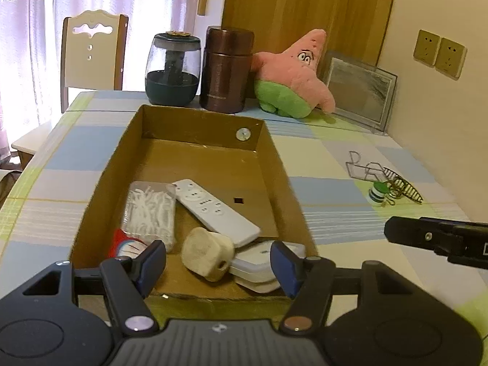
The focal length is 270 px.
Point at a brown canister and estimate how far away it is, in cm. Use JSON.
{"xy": [229, 46], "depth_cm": 53.5}
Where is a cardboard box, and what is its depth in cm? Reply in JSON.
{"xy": [169, 145], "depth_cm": 46.1}
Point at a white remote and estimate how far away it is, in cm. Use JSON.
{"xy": [213, 213], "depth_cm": 30.8}
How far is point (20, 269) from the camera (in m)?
0.222
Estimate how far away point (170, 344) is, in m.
0.052
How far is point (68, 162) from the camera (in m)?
0.381
